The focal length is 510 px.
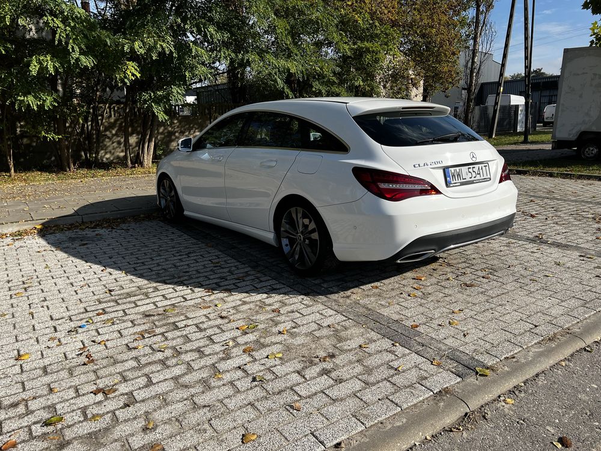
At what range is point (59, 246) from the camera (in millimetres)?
6695

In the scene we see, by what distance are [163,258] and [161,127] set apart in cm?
1199

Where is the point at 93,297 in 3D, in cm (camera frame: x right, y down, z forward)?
(-194, 67, 479)

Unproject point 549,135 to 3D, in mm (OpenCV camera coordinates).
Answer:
(13645, -4921, 27969)

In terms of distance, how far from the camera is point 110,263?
587 centimetres

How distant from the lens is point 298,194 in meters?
4.98

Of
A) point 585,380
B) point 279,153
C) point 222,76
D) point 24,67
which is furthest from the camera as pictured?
point 222,76

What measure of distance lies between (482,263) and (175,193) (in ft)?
14.3

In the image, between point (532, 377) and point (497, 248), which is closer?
point (532, 377)

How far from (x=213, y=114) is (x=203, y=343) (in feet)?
49.5

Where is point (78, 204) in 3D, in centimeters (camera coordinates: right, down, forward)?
(-392, -37, 902)

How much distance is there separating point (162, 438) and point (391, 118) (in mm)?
3412

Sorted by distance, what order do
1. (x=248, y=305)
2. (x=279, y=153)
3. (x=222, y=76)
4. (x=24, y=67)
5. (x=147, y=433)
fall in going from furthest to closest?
(x=222, y=76)
(x=24, y=67)
(x=279, y=153)
(x=248, y=305)
(x=147, y=433)

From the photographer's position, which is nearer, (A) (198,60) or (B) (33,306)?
(B) (33,306)

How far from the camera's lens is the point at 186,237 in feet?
22.8

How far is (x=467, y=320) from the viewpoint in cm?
409

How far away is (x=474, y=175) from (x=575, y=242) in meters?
2.47

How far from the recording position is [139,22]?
39.3 ft

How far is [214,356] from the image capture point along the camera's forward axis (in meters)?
3.57

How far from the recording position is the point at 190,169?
6875 millimetres

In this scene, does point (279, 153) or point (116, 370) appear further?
point (279, 153)

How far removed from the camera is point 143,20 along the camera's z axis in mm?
12047

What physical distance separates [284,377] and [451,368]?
3.57 ft
